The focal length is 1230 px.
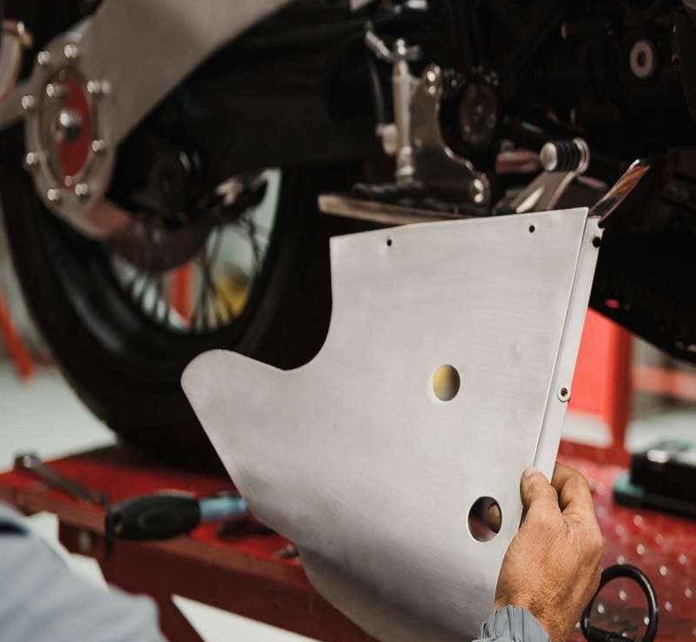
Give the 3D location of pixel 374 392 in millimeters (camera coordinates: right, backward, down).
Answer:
(27, -1212, 70)

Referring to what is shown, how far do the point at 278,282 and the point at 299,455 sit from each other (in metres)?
0.48

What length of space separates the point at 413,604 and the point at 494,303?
0.94 ft

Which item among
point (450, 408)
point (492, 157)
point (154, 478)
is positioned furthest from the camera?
point (154, 478)

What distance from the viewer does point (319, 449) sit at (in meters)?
1.25

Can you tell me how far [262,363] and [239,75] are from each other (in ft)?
1.73

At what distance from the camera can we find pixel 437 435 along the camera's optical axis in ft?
3.72

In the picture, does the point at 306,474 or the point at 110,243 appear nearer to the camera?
the point at 306,474

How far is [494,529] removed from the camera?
1.11 metres

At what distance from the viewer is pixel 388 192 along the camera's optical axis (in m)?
1.44

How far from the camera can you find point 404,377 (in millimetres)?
1188

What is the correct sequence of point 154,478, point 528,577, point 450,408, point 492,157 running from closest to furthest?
1. point 528,577
2. point 450,408
3. point 492,157
4. point 154,478

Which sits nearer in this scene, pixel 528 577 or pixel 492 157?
pixel 528 577

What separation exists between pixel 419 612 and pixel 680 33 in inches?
23.8

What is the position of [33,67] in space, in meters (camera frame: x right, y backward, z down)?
(-0.50, -2.06, -0.41)

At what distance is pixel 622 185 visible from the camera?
3.74 feet

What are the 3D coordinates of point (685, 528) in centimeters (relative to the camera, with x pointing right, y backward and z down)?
(43, -153, 26)

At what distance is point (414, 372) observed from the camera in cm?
118

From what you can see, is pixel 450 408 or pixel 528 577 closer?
pixel 528 577

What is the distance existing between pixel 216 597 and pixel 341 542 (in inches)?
14.4

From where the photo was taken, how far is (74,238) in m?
2.09

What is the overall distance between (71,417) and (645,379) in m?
2.10

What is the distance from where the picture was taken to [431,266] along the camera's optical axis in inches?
47.1
